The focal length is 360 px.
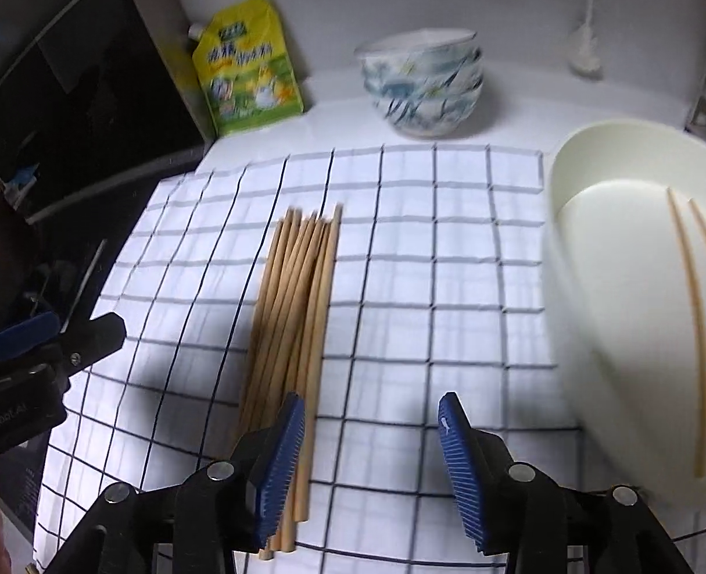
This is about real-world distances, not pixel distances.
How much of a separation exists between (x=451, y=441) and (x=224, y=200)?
312 mm

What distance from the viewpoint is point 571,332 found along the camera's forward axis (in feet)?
0.44

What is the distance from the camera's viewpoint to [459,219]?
26.3cm

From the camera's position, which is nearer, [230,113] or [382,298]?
[382,298]

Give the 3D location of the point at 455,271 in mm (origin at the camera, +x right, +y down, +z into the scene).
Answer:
(70, -11, 238)

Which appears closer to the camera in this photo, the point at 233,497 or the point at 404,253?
the point at 233,497

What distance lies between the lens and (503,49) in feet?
1.07

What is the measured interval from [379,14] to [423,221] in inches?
10.73

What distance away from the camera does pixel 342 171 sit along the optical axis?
0.31 meters

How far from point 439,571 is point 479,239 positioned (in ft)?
0.72

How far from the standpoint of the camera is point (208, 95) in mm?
398

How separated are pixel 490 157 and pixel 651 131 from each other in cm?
14.8

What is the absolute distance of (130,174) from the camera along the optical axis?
453 millimetres

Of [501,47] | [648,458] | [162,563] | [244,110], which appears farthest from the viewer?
[244,110]

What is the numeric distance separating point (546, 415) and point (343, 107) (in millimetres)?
397

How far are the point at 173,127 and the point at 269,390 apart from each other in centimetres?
37.8

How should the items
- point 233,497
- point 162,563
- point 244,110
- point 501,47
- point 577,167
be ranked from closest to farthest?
1. point 233,497
2. point 162,563
3. point 577,167
4. point 501,47
5. point 244,110

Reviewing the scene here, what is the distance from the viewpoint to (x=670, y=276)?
0.17 m

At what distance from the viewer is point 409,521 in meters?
0.16

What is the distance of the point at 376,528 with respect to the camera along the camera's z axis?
0.16m

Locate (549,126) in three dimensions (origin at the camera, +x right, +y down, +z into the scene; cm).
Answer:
(21.3, -18.4, 32.5)

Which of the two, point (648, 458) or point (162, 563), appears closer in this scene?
point (648, 458)

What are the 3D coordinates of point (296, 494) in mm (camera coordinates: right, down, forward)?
(-33, 114, 173)
